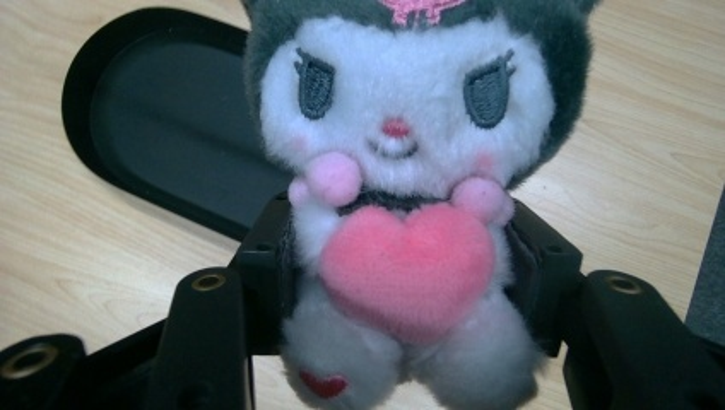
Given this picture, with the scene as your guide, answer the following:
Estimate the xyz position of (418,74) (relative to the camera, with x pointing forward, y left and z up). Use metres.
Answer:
(0.069, -0.011, 0.025)

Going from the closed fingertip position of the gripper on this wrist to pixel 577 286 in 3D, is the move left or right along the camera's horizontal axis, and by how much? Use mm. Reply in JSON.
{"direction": "right", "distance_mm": 36}

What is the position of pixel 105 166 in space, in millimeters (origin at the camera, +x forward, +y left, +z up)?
(310, 215, 33)

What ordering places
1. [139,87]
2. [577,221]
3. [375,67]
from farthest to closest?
[139,87] > [577,221] > [375,67]

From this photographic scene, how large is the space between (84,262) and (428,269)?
0.340 metres

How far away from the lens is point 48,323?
11.85 inches

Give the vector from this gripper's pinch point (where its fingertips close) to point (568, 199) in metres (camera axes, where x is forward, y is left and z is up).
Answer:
(0.188, -0.160, 0.014)

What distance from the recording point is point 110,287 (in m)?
0.303

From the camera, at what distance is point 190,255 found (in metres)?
0.304

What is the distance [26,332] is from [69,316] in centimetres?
3.6

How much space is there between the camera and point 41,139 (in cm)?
32.0

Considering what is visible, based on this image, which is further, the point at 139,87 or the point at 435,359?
the point at 139,87

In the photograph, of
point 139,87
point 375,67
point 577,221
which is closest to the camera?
point 375,67

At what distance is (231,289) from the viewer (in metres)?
0.070

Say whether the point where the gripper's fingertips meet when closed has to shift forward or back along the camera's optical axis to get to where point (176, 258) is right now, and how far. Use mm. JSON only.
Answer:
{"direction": "forward", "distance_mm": 192}

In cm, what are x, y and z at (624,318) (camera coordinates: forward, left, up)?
(6.1, -4.3, -1.9)

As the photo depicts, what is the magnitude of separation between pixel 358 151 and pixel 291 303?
0.121ft

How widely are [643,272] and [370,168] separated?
314 millimetres

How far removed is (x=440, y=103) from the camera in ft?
0.234

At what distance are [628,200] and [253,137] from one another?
1.023ft

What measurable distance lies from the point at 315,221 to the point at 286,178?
228mm

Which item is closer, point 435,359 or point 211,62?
point 435,359

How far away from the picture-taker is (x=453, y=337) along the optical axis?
0.244 feet

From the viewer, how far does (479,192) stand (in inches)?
3.05

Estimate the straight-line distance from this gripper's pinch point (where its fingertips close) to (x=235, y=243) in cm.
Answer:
22.3

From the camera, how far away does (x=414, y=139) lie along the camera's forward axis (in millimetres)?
75

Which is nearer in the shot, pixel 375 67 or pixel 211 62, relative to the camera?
pixel 375 67
